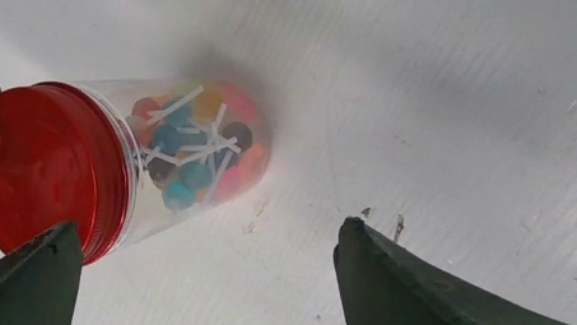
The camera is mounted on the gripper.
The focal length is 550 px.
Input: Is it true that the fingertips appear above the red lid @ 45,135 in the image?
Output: No
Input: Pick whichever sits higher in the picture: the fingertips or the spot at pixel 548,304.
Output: The fingertips
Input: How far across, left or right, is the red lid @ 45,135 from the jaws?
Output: Left 5.1 centimetres
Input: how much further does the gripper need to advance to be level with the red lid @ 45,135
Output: 3.5 centimetres
